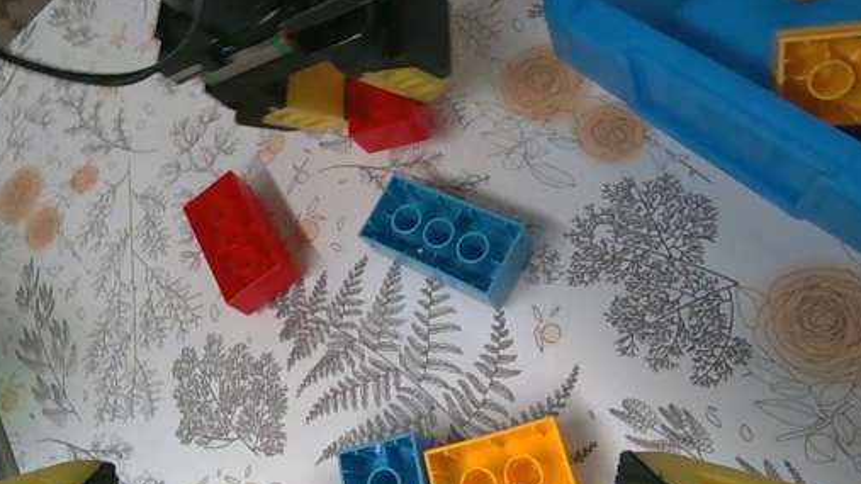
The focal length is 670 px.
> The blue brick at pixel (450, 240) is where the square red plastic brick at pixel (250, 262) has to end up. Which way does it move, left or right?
right
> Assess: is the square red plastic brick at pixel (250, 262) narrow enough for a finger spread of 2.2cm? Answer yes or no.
no
